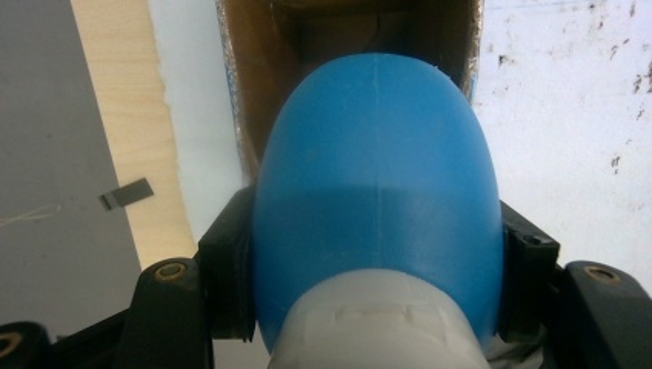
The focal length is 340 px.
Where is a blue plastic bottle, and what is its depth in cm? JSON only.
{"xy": [377, 196], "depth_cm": 6.9}
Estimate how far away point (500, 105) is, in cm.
29.5
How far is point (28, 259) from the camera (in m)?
1.15
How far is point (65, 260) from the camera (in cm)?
114.7
